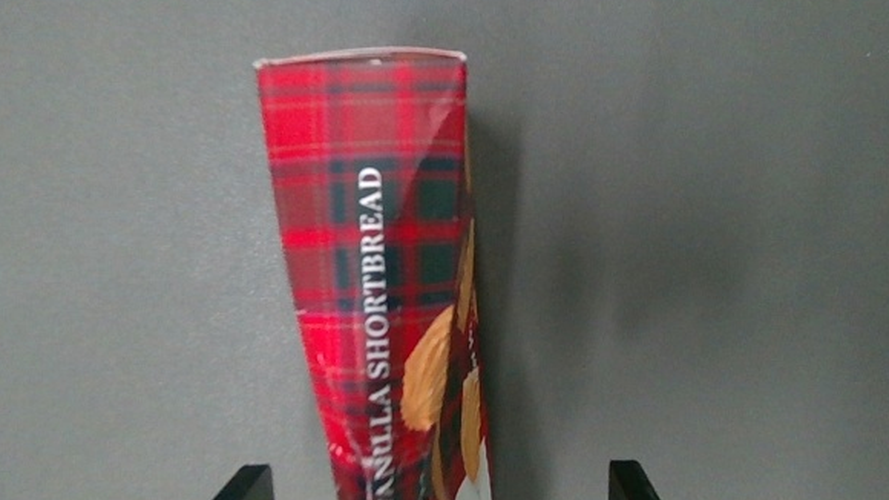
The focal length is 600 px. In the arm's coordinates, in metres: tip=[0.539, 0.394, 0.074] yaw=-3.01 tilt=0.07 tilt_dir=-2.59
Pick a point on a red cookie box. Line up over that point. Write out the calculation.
Red cookie box: at (393, 333)
Spot straight below the gripper: (437, 469)
Gap right in the picture ≈ -0.007 m
Gap up in the picture ≈ 0.048 m
Picture right, in the arm's axes = (cos(yaw), sin(yaw)) = (cos(-3.01), sin(-3.01)) = (-0.991, -0.131)
Picture up, in the arm's axes = (-sin(yaw), cos(yaw)) = (0.131, -0.991)
Move = gap right · picture right + gap up · picture up = -0.007 · (-0.991, -0.131) + 0.048 · (0.131, -0.991) = (0.013, -0.047) m
Goal = tip + move = (0.539, 0.394) + (0.013, -0.047) = (0.552, 0.347) m
Distance to move = √(0.013² + (-0.047)²) = 0.049 m
Lined up to begin with (within 0.02 m)? 0.049 ≥ 0.02, so no
